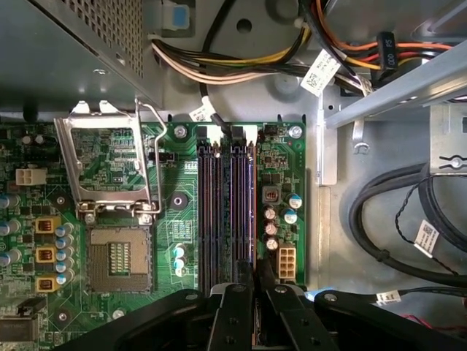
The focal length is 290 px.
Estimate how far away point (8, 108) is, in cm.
17.9
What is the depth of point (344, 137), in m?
0.194
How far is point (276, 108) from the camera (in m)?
0.190
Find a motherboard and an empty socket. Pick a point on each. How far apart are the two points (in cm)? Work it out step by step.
Motherboard: pixel (44, 183), depth ≈ 17.9 cm
Empty socket: pixel (117, 256), depth ≈ 18.2 cm
Offset in the image plane ≈ 6.5 cm
Depth offset = 18.2 - 17.9 = 0.3 cm
Straight-line distance = √(offset in the image plane² + depth offset²) = √(6.5² + 0.3²) = 6.5 cm
